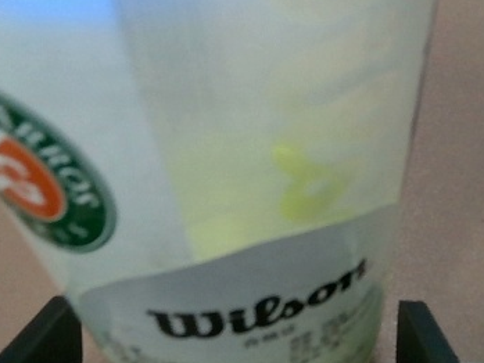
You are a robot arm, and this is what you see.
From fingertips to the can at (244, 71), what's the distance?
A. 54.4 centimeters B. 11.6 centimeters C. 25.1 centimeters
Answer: B
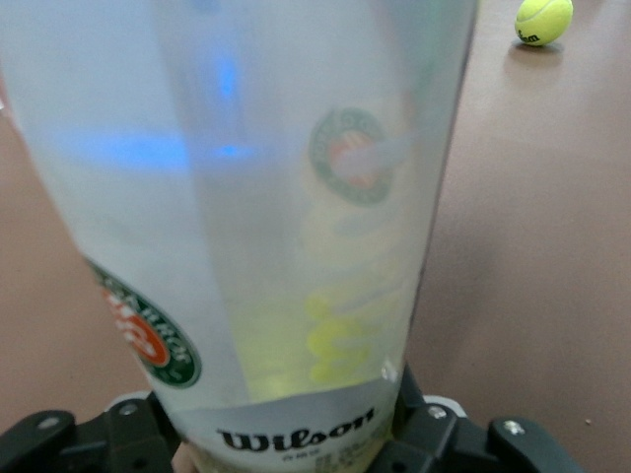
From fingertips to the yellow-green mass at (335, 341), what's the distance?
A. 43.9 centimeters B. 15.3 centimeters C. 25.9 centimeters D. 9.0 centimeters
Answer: D
